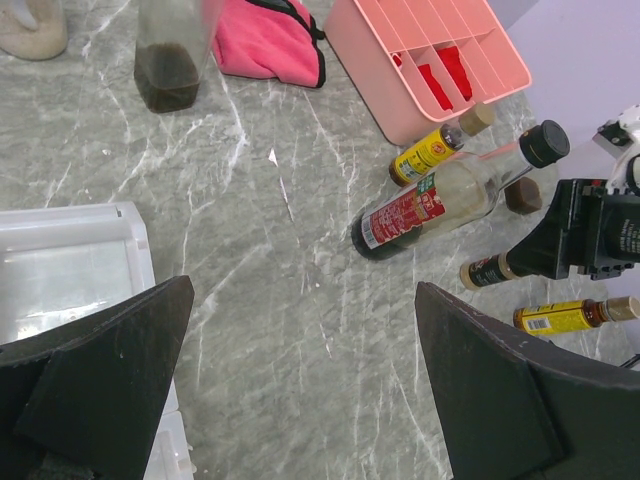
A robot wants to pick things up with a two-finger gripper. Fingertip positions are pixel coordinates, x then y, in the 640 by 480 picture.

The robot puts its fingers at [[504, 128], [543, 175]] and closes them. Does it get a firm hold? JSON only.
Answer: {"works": true}

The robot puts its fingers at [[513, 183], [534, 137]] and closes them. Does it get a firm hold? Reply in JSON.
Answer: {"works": true}

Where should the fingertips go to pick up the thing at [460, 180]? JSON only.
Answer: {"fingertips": [[500, 116], [529, 200]]}

